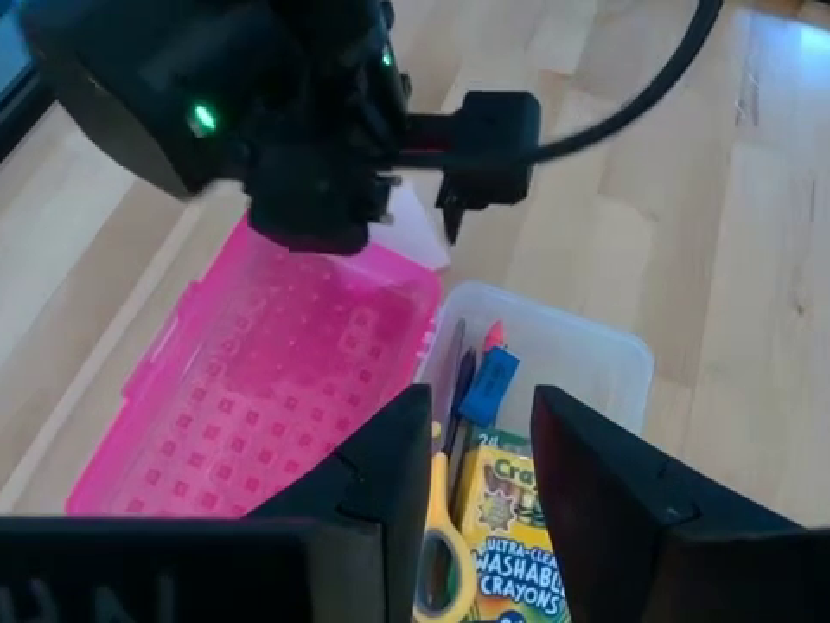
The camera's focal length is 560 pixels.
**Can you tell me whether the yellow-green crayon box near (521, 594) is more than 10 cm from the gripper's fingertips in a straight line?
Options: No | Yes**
Yes

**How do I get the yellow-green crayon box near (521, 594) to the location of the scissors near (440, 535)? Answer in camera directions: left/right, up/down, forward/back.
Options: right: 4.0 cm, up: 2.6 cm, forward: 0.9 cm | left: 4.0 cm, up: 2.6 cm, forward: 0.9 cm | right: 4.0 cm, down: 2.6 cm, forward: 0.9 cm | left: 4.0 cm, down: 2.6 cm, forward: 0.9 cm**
left: 4.0 cm, up: 2.6 cm, forward: 0.9 cm

